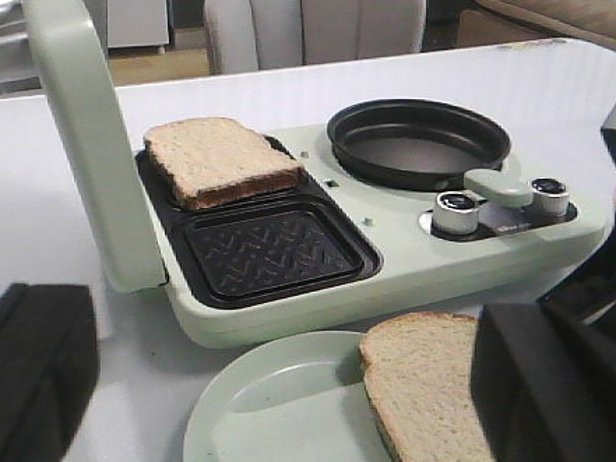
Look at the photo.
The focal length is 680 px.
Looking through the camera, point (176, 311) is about 17.5 in away.
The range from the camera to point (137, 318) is 19.9 in.
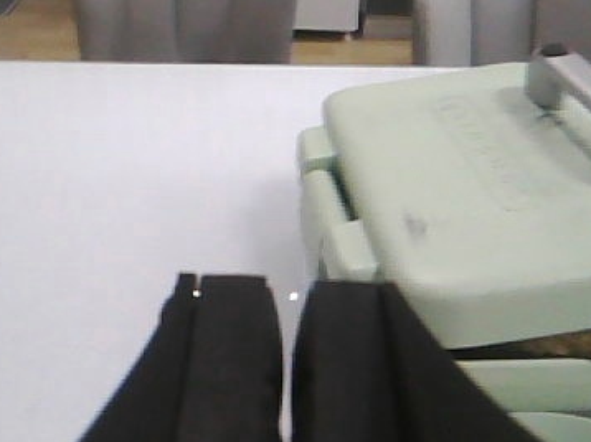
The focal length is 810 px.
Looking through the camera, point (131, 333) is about 19.1 in away.
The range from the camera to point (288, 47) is 67.9 in.
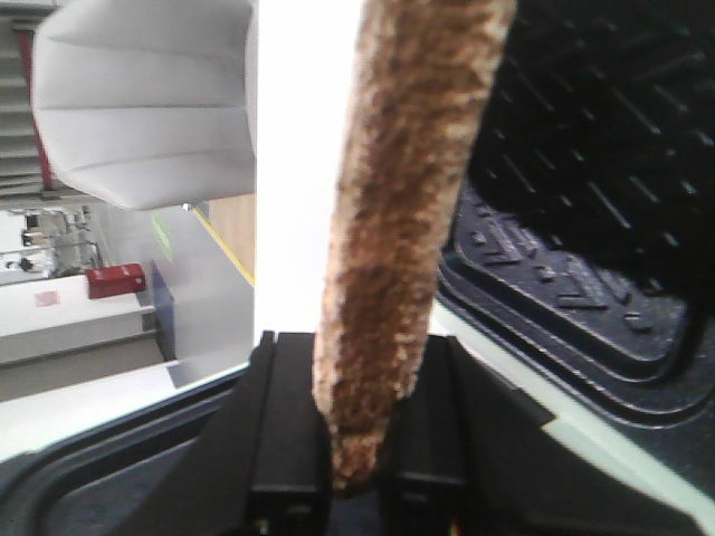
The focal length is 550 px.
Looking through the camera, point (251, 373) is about 3.8 in away.
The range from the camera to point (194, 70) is 50.7 in.
